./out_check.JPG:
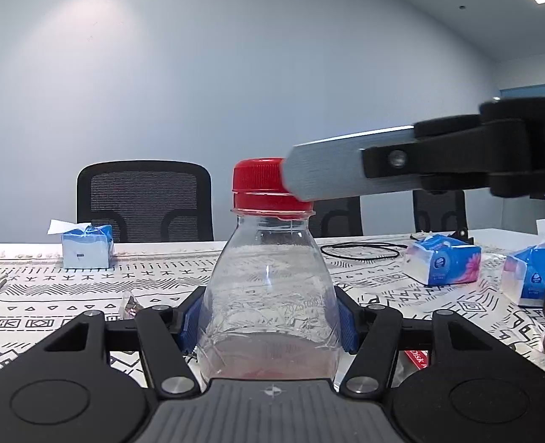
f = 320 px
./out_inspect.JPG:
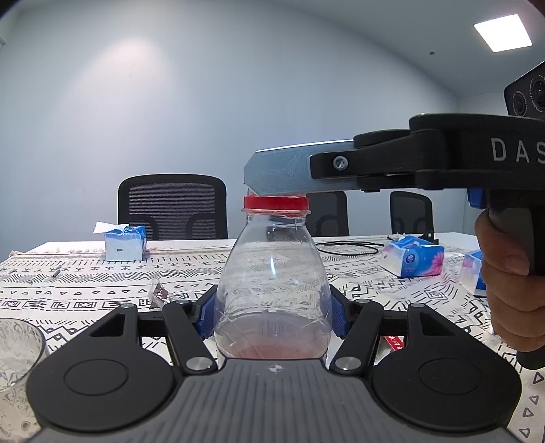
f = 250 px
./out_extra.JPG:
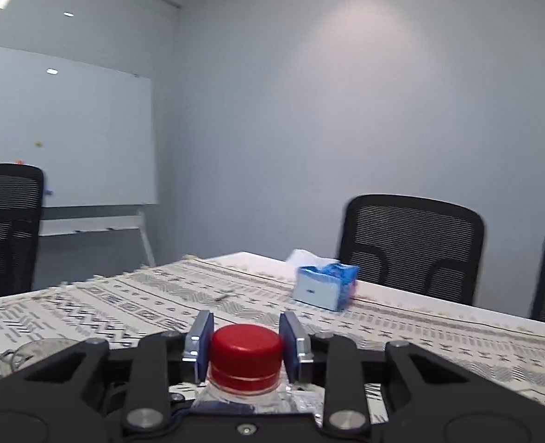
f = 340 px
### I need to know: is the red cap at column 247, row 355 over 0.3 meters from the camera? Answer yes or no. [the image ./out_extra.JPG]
no

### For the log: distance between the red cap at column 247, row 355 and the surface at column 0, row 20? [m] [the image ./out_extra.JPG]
2.20 meters

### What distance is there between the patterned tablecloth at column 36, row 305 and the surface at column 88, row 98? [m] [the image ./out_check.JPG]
1.43 meters

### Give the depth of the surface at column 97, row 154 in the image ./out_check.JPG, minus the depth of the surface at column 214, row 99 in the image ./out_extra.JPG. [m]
-0.71 meters

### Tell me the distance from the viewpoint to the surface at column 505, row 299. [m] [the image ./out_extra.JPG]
1.33 meters

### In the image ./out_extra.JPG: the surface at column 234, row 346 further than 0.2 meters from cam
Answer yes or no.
no

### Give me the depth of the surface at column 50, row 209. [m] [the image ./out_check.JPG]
1.33 meters

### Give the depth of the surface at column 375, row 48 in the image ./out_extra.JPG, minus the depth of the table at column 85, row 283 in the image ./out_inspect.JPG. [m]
1.25 meters

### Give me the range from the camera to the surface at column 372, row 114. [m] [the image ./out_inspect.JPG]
2.05 meters

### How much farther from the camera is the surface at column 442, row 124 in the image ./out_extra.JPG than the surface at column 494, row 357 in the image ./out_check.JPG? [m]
1.42 meters

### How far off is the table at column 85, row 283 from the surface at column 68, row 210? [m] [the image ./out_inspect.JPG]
1.32 meters

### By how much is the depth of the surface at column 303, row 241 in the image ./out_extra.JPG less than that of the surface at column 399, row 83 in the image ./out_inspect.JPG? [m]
0.35 meters

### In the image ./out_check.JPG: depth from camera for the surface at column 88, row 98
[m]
1.37 meters

